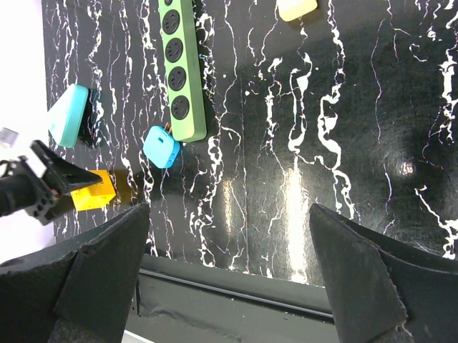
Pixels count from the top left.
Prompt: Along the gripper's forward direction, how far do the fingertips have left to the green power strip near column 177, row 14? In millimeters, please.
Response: Roughly 374 mm.

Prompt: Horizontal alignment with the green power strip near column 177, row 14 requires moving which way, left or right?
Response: Left.

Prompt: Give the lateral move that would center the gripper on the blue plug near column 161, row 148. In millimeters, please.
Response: Left by 115 mm.

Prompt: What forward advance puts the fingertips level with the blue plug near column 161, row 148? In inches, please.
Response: Roughly 10.0 in.

